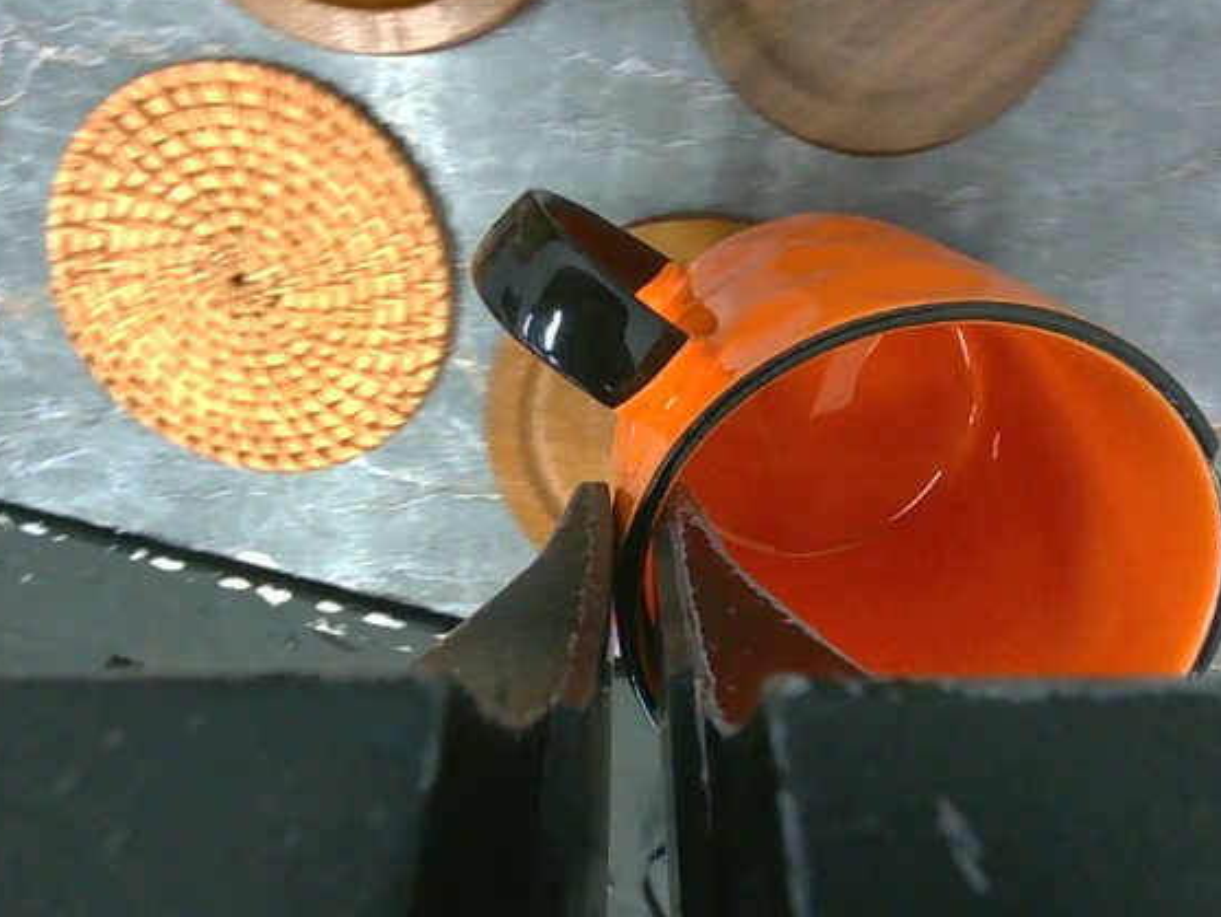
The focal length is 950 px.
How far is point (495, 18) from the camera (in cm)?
21.3
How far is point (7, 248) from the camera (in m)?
0.250
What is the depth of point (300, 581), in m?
0.279
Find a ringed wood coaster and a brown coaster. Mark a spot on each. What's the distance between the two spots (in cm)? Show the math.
Ringed wood coaster: pixel (545, 423), depth ≈ 24.6 cm
Brown coaster: pixel (243, 228), depth ≈ 23.7 cm
Difference across the image ≈ 9.0 cm
Depth difference = 24.6 - 23.7 = 0.9 cm
Distance = sqrt(difference across the image^2 + depth difference^2) = sqrt(9.0^2 + 0.9^2) = 9.0 cm
